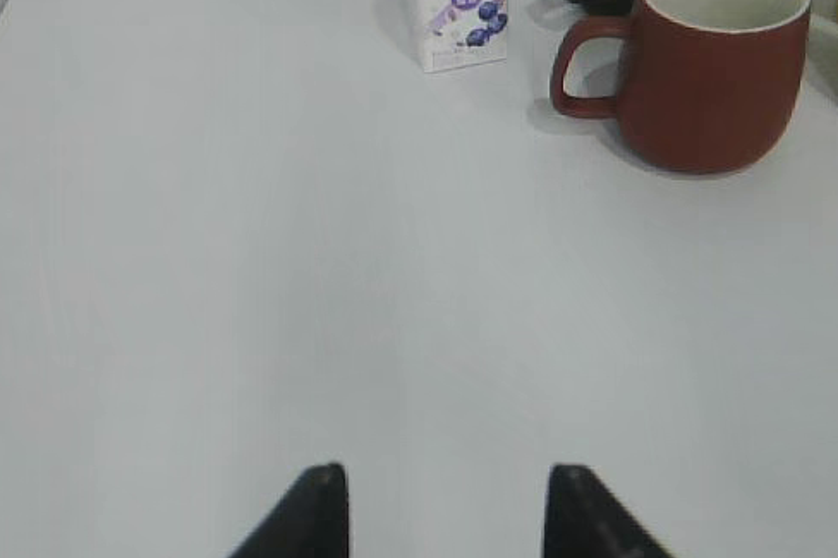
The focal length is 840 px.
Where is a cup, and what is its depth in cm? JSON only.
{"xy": [716, 31], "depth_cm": 37.6}
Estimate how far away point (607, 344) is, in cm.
36.1
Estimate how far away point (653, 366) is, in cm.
35.2
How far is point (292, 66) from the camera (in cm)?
52.6
